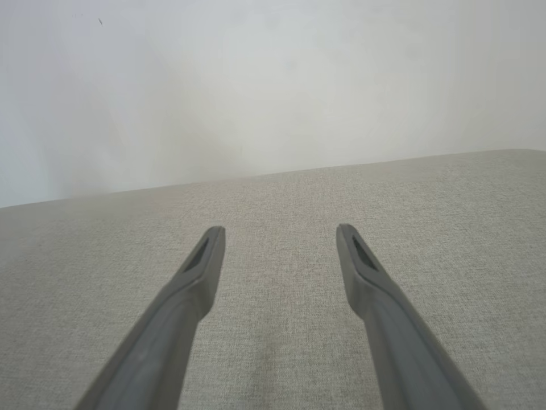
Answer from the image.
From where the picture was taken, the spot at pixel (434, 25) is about 0.434 meters away.
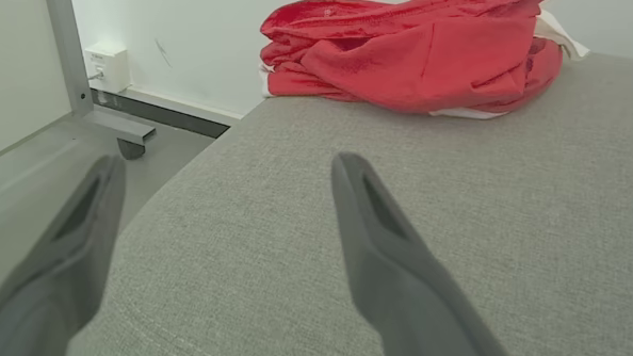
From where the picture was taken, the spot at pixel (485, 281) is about 0.293 meters away.
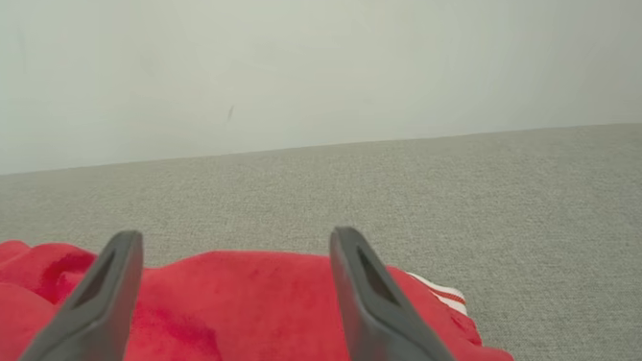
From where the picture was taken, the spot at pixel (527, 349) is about 0.227 meters away.
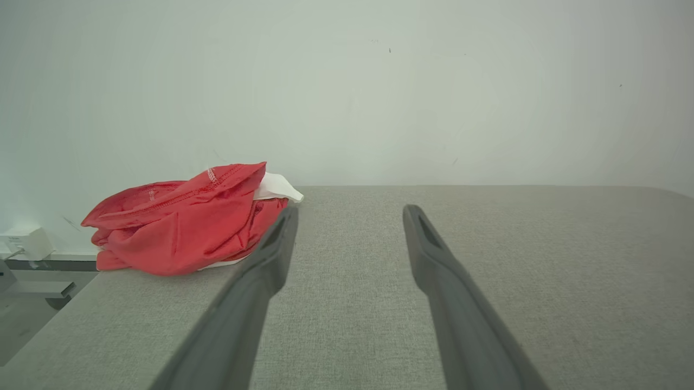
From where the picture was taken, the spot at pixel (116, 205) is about 0.330 meters away.
